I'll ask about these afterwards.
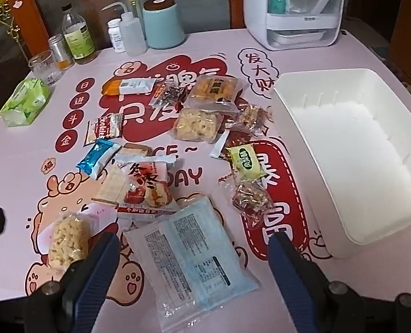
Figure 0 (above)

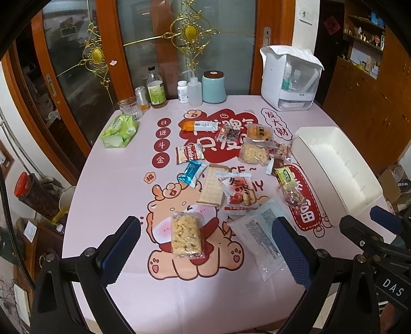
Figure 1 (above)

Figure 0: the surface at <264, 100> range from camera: 20.4 inches
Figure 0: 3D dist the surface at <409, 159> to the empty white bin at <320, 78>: 9.1 inches
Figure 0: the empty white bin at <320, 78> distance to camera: 17.3 inches
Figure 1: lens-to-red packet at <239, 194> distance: 13.6 inches
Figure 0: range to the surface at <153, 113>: 20.4 inches
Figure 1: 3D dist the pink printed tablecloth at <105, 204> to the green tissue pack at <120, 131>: 11.0 inches
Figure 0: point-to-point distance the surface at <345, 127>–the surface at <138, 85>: 17.7 inches
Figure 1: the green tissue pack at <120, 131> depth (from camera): 20.6 inches
